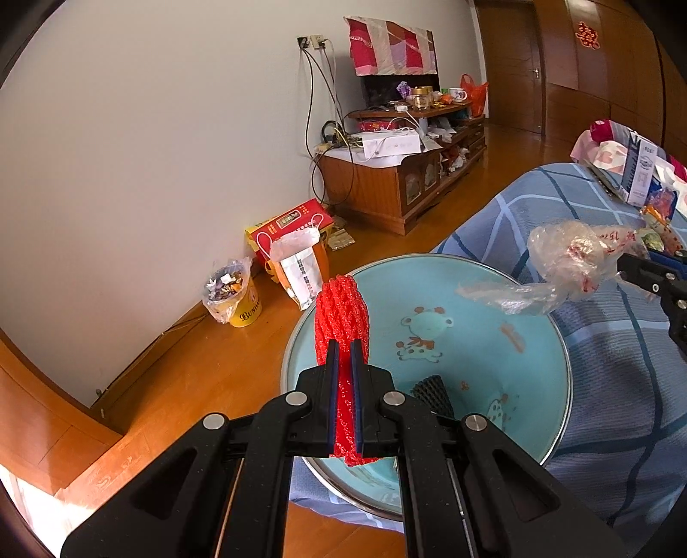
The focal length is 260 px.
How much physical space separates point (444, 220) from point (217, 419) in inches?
56.18

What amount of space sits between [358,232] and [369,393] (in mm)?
1302

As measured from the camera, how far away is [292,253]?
0.93 metres

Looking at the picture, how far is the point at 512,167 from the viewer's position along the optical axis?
1753mm

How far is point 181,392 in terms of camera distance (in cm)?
84.8

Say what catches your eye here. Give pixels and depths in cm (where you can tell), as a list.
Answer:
- yellow cup [247, 307]: 98.4 cm
- red foam net sleeve [341, 318]
- black foam net [432, 393]
- light-blue basin [507, 369]: 23.0 cm

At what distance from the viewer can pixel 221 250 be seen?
1112mm

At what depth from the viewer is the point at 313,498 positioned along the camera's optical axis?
0.936ft

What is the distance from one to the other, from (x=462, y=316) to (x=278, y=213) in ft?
3.82

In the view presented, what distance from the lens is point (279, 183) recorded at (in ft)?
3.93

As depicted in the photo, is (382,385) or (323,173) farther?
(323,173)

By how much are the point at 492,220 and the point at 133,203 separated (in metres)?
1.12

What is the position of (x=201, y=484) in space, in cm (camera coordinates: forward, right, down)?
(4.0, -3.3, 4.6)

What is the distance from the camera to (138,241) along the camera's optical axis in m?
0.81

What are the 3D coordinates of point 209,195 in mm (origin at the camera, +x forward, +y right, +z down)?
(976, -573, -369)

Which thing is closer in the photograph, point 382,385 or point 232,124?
point 382,385

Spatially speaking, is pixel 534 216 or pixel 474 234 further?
pixel 474 234

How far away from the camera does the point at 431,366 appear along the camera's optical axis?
0.34 metres
